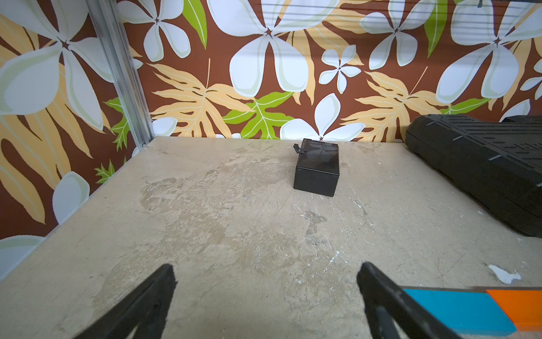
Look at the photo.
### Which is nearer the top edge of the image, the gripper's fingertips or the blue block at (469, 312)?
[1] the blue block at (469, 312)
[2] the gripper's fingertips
[2]

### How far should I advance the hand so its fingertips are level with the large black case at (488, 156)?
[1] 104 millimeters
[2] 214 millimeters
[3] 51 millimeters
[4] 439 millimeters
[2]

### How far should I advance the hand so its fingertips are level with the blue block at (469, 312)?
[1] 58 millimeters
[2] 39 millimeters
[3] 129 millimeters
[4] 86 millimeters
[2]

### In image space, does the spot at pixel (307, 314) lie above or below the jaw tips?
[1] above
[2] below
[2]

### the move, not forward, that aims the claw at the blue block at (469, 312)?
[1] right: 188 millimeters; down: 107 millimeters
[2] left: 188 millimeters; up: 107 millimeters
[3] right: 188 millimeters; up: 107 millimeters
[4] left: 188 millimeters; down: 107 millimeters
[1]

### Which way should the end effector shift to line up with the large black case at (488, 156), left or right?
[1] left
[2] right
[2]

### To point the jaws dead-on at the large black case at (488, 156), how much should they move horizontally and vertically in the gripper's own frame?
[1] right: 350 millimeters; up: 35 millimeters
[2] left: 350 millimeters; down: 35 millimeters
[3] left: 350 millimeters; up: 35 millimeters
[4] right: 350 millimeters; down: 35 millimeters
[4]

